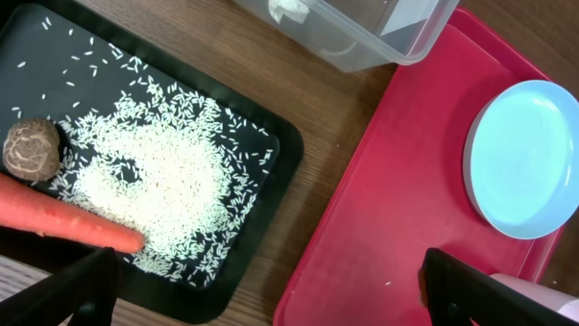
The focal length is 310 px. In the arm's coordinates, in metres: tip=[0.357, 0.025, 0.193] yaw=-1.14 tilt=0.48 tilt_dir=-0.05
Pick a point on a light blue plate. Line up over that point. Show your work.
Light blue plate: pixel (520, 163)
Going straight down, the gripper lands at: (220, 183)
Gap right in the image ≈ 0.363 m
Gap up in the image ≈ 0.016 m
Image right, in the arm's axes = (cos(yaw), sin(yaw)) = (cos(-1.14), sin(-1.14)) = (0.418, -0.909)
Image up, in the arm's axes = (-sin(yaw), cos(yaw)) = (0.909, 0.418)
Move = gap right × image right + gap up × image up = 0.363 × (0.418, -0.909) + 0.016 × (0.909, 0.418) = (0.166, -0.323) m
New position = tip + move = (0.357, 0.025) + (0.166, -0.323) = (0.523, -0.298) m
Distance to move = √(0.166² + (-0.323)²) = 0.363 m
Lined up before the move (within 0.02 m)? 0.363 ≥ 0.02, so no
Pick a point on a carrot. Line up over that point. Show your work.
Carrot: pixel (7, 205)
Going straight down, the gripper lands at: (220, 183)
Gap right in the image ≈ -0.156 m
Gap up in the image ≈ -0.010 m
Image right, in the arm's axes = (cos(yaw), sin(yaw)) = (cos(-1.14), sin(-1.14)) = (0.418, -0.909)
Image up, in the arm's axes = (-sin(yaw), cos(yaw)) = (0.909, 0.418)
Move = gap right × image right + gap up × image up = -0.156 × (0.418, -0.909) + (-0.010) × (0.909, 0.418) = (-0.074, 0.138) m
New position = tip + move = (0.357, 0.025) + (-0.074, 0.138) = (0.283, 0.163) m
Distance to move = √((-0.074)² + 0.138²) = 0.157 m
Lined up before the move (within 0.02 m)? 0.157 ≥ 0.02, so no
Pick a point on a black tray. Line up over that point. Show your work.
Black tray: pixel (194, 306)
Going straight down, the gripper lands at: (220, 183)
Gap right in the image ≈ -0.024 m
Gap up in the image ≈ -0.112 m
Image right, in the arm's axes = (cos(yaw), sin(yaw)) = (cos(-1.14), sin(-1.14)) = (0.418, -0.909)
Image up, in the arm's axes = (-sin(yaw), cos(yaw)) = (0.909, 0.418)
Move = gap right × image right + gap up × image up = -0.024 × (0.418, -0.909) + (-0.112) × (0.909, 0.418) = (-0.112, -0.025) m
New position = tip + move = (0.357, 0.025) + (-0.112, -0.025) = (0.245, 0.000) m
Distance to move = √((-0.112)² + (-0.025)²) = 0.115 m
Lined up before the move (within 0.02 m)? 0.115 ≥ 0.02, so no
